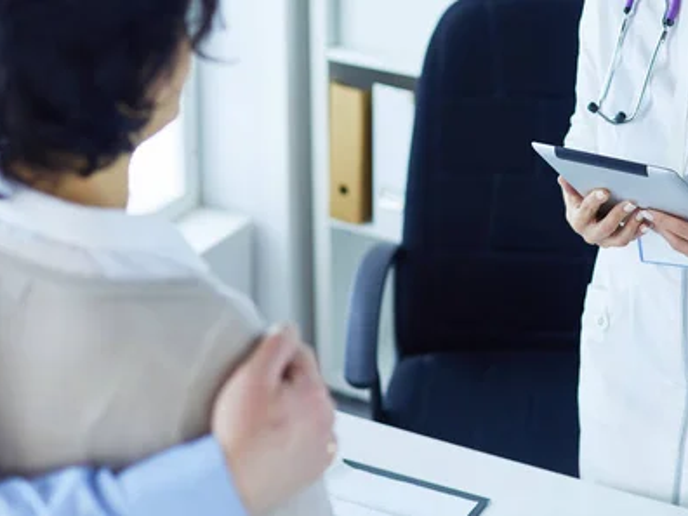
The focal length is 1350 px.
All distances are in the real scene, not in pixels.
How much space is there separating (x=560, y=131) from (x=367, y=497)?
0.92 m

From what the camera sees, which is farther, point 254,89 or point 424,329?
point 254,89

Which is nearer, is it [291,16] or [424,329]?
[424,329]

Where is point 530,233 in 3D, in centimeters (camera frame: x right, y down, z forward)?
(33, -4, 236)

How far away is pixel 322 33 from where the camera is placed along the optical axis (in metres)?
2.96

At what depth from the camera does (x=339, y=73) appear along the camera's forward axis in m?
3.03

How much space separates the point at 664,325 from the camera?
1739 mm

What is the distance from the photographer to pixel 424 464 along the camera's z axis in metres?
1.64

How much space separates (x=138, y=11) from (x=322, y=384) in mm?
297

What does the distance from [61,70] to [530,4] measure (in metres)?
1.52

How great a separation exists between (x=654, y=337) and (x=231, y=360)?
0.98 m

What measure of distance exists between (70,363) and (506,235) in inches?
61.9

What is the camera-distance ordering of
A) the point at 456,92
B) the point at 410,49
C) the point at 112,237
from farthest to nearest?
the point at 410,49
the point at 456,92
the point at 112,237

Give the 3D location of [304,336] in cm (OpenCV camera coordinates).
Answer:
(-9, 19, 329)

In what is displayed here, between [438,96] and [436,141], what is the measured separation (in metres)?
0.08

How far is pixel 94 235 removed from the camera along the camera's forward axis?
0.89m

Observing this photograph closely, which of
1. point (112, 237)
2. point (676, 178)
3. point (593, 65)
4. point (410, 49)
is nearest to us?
point (112, 237)

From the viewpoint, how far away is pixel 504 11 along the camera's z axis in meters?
2.22

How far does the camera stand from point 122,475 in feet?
2.88

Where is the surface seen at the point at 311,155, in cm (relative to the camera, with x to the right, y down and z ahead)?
(-7, -24, 312)

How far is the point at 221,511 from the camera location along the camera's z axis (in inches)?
35.6

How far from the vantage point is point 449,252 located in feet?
7.76

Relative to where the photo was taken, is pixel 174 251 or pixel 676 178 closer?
pixel 174 251
